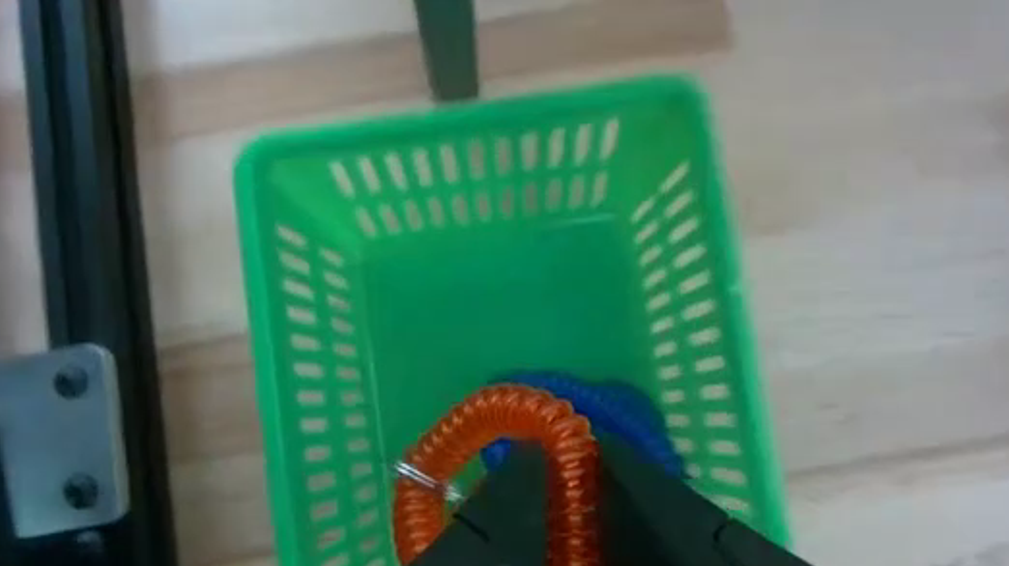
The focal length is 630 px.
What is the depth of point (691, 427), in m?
0.171
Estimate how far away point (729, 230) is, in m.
0.140
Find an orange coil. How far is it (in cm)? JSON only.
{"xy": [513, 412], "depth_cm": 10.9}
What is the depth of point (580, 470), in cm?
9.7
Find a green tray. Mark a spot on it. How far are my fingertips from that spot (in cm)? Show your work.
Where the fingertips would meet: at (573, 462), depth ≈ 11.0 cm
Green tray: at (491, 238), depth ≈ 19.7 cm
Ahead = object depth - fingertip depth = 19.7 - 11.0 = 8.7 cm
Right of the fingertips ≈ -1.8 cm
Down from the fingertips ≈ -5.5 cm
Total distance = √(ahead² + right² + down²) = √(8.7² + (-1.8)² + (-5.5)²) = 10.4 cm
